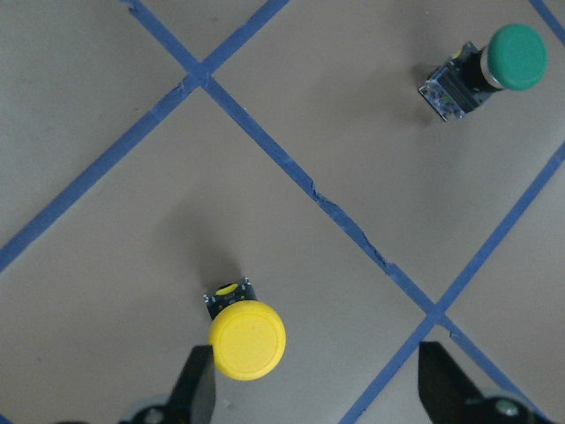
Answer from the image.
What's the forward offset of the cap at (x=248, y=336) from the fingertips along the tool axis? Roughly 3.8 cm ahead of the tips.
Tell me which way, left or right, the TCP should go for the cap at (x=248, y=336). The answer is left.
